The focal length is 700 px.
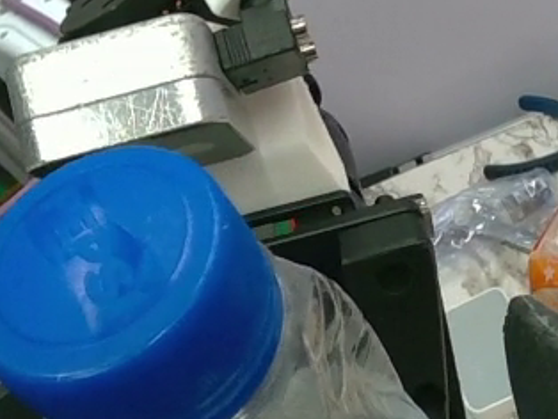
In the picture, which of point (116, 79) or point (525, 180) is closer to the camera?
point (116, 79)

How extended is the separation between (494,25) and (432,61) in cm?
7.3

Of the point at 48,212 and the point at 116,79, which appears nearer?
the point at 48,212

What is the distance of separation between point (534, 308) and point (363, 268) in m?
0.042

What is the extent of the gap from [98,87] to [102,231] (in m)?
0.069

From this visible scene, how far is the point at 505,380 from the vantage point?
0.524 metres

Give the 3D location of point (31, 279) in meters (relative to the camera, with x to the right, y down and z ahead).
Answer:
(-0.026, 0.007, 0.076)

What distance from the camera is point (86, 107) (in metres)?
0.139

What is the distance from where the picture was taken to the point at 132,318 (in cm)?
7.1

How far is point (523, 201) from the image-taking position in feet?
2.021

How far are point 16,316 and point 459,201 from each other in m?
0.643

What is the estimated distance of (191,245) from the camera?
7.3 centimetres

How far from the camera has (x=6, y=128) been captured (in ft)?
2.375

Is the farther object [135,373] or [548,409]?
[548,409]

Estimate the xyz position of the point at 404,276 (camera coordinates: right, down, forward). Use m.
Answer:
(0.029, 0.015, 0.158)

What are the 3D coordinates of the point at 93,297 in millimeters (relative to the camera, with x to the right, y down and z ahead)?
(-19, 9, 73)

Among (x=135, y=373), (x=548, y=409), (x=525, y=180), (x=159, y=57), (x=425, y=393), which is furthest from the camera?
(x=525, y=180)

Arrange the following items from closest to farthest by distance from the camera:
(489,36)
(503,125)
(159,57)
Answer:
(159,57), (489,36), (503,125)

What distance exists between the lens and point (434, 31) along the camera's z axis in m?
0.708

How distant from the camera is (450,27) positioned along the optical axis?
706mm

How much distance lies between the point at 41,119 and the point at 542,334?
10.2cm

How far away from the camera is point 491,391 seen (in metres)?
0.525

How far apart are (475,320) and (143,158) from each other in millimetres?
533
